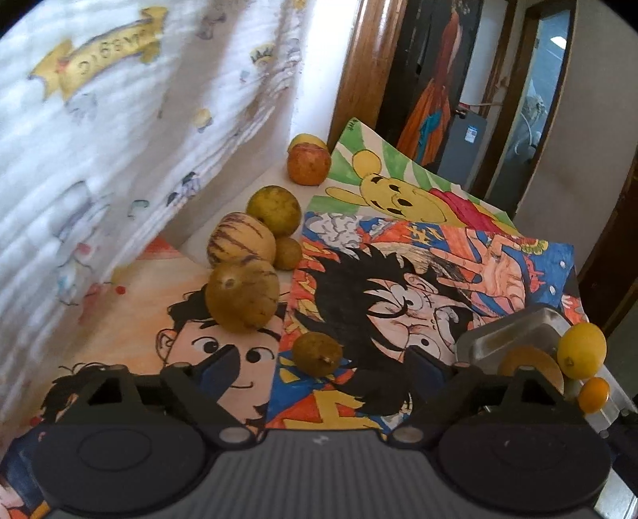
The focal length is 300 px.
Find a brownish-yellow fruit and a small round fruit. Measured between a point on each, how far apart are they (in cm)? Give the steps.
Brownish-yellow fruit: pixel (242, 290), depth: about 16.7 cm
Small round fruit: pixel (318, 353), depth: about 16.1 cm
Offset across the image: about 5.6 cm
Depth offset = 16.7 - 16.1 = 0.6 cm
Total distance = sqrt(offset across the image^2 + depth offset^2) = sqrt(5.6^2 + 0.6^2) = 5.6 cm
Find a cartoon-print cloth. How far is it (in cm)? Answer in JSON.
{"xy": [384, 285], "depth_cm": 25.8}
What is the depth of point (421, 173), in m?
0.50
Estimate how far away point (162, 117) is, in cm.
13.2
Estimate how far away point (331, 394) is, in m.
0.16
